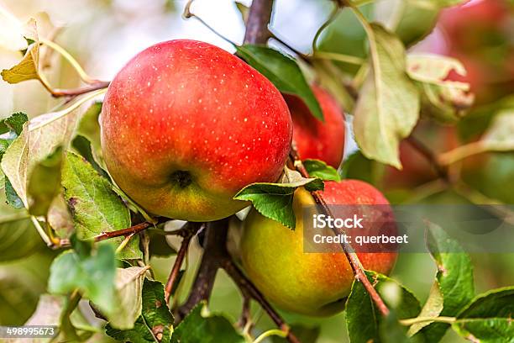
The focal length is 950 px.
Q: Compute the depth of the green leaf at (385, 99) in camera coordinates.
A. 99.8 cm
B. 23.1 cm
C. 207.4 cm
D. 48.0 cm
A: D. 48.0 cm
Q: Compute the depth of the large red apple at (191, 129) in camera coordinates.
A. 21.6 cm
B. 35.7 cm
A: B. 35.7 cm
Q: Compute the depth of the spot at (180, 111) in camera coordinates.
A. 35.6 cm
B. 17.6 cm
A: A. 35.6 cm
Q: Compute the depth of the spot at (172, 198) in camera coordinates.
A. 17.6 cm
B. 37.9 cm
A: B. 37.9 cm
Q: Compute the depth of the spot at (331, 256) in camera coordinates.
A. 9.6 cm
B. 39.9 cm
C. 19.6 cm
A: B. 39.9 cm
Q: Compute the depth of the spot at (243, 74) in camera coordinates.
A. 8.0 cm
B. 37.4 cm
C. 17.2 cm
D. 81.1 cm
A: B. 37.4 cm
